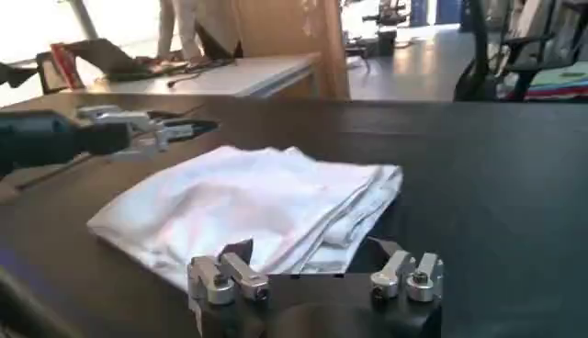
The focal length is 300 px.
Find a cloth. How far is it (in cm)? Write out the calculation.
Location: (278, 198)
Endpoints: (91, 231), (394, 197)
Size in pixels = √((394 - 91)² + (231 - 197)²) = 305 px
Actual size ≈ 34.3 cm
Depth = focal length × actual size / size in pixels = 300 × 34.3 / 305 = 33.7 cm
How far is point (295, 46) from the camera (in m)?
1.525
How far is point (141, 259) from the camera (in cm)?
29.0
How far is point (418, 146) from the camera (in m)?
0.422
